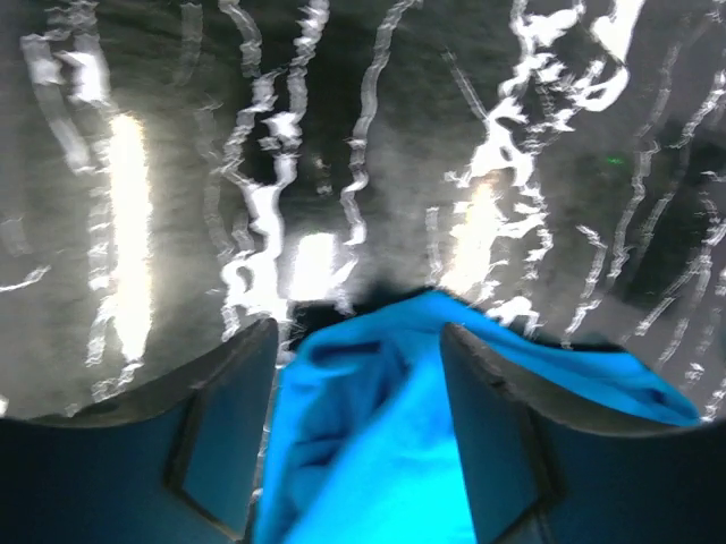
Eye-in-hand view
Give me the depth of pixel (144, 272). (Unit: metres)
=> 0.178m.
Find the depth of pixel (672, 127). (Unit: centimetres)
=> 20.0cm.
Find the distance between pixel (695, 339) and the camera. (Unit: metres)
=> 0.269m.
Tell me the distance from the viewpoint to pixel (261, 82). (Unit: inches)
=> 6.2in.
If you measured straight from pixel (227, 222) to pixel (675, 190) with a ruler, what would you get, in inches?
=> 8.4in.
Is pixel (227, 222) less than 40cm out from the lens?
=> Yes.
